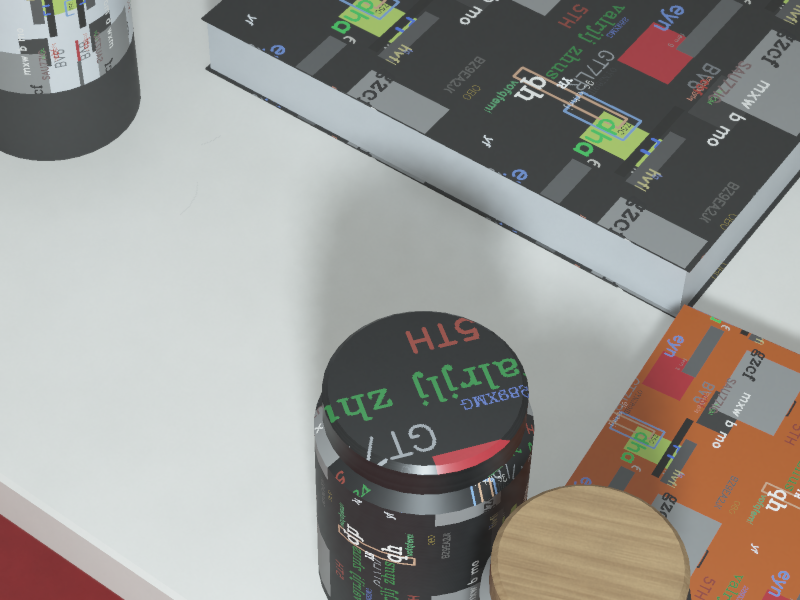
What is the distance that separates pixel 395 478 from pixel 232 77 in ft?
1.036

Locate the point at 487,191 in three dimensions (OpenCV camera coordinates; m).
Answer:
(0.037, -0.045, 0.852)

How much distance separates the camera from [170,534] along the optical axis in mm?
756

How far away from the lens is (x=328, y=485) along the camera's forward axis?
67.4 cm

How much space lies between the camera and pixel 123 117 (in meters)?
0.886

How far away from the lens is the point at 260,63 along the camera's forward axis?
892 millimetres

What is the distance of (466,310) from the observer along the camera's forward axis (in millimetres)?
828

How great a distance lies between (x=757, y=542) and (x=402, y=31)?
0.937ft

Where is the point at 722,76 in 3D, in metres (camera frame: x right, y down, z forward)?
(0.138, -0.096, 0.875)

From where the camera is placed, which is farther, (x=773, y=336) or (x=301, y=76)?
(x=301, y=76)

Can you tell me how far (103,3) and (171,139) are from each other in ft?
0.260

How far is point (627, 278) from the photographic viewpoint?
2.729ft

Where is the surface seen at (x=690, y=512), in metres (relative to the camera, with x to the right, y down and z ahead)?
(0.107, 0.078, 0.748)

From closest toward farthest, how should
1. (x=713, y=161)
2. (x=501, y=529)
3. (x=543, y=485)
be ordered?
(x=501, y=529) < (x=543, y=485) < (x=713, y=161)

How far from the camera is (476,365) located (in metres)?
0.670

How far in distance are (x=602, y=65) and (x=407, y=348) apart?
0.250 m

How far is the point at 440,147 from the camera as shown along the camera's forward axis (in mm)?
852

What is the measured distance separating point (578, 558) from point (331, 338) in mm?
227

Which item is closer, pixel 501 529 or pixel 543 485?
pixel 501 529

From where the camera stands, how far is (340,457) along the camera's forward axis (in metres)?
0.660

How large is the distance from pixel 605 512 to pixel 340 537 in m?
0.105

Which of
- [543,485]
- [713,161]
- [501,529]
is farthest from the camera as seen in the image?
[713,161]
